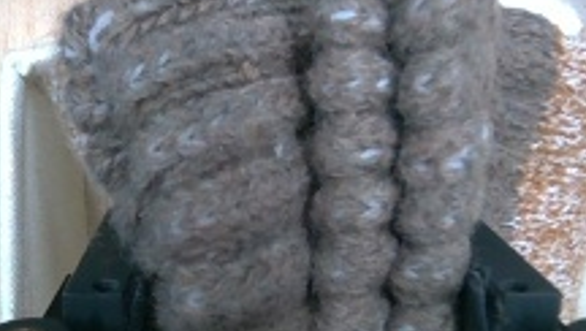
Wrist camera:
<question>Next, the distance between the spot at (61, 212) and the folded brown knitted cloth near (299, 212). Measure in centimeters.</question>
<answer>About 10.0 centimeters, straight-line.</answer>
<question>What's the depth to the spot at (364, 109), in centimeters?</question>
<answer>It's about 8.0 centimeters away.</answer>
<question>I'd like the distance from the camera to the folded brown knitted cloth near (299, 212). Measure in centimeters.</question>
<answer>8.0 centimeters, roughly.</answer>
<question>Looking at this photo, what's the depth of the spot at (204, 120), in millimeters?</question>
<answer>The spot at (204, 120) sits about 77 millimeters away.</answer>
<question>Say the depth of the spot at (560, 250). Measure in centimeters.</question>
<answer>I'd say 13.2 centimeters.</answer>
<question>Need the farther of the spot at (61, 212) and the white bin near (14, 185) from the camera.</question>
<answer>My answer is the spot at (61, 212).</answer>
